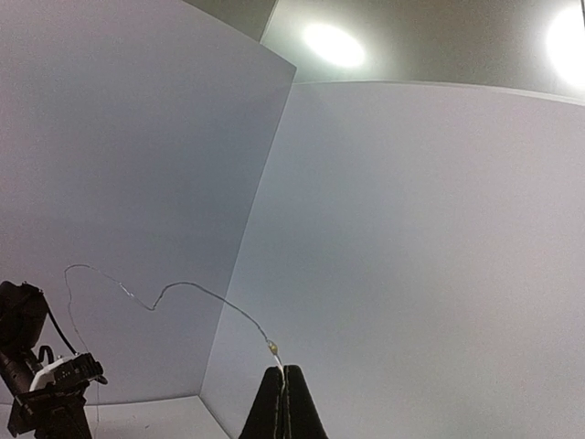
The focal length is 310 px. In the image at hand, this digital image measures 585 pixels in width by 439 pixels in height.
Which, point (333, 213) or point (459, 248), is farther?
point (333, 213)

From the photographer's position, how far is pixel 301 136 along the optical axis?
2.309 ft

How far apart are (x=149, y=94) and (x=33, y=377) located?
51.7 centimetres

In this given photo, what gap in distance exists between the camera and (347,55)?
0.77 metres

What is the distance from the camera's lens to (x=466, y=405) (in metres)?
0.36

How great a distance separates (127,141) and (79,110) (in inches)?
4.57

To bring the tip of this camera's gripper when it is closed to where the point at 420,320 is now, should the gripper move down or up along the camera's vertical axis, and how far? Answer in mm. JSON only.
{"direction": "down", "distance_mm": 107}

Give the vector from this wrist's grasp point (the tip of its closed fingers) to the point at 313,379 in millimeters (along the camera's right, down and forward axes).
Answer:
(54, 264, 478)

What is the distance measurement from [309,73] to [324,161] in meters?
0.38

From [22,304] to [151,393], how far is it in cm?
61.0

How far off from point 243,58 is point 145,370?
0.80m

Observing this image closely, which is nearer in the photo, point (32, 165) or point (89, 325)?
point (32, 165)

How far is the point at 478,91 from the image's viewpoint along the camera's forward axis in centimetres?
43.0

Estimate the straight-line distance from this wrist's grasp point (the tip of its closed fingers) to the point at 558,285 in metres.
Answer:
0.43

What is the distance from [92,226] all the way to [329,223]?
1.539 ft

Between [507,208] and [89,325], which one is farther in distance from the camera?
[89,325]

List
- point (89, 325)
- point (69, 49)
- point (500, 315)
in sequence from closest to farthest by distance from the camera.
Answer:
1. point (500, 315)
2. point (69, 49)
3. point (89, 325)

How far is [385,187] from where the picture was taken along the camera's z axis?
1.759 ft

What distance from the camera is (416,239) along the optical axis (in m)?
0.48

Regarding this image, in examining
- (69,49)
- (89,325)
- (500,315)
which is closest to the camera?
(500,315)

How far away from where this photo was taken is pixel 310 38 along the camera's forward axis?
2.879ft

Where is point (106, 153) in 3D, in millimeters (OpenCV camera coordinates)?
(-340, -127, 521)

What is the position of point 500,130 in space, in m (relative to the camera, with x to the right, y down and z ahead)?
(0.335, -0.140, 0.401)

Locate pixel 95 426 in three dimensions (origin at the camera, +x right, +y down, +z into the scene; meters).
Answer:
(-0.452, 0.489, 0.539)

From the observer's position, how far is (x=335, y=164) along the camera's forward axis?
622 mm

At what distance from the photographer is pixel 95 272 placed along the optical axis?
1.838 ft

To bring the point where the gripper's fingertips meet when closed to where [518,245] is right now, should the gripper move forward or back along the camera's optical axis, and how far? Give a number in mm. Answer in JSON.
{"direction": "forward", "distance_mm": 269}
